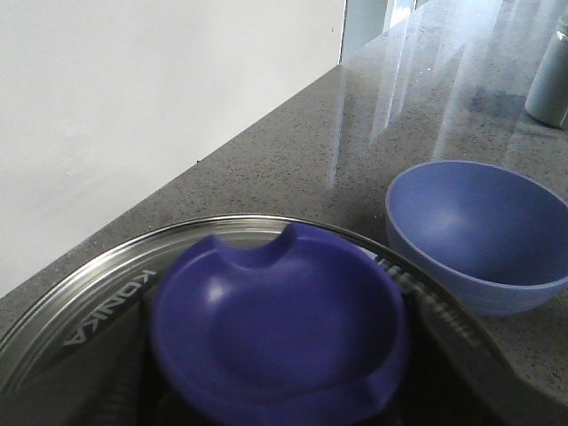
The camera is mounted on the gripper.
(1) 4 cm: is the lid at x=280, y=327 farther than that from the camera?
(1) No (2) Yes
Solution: 2
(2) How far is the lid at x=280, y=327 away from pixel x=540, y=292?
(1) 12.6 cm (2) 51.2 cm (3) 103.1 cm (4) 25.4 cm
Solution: 4
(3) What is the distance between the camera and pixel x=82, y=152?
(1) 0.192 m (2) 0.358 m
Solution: 2
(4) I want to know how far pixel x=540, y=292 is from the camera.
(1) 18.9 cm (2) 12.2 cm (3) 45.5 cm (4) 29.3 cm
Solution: 4
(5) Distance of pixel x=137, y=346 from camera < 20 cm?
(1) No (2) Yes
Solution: 2
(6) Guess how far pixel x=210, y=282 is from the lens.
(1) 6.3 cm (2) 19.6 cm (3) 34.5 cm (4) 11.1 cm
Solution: 4
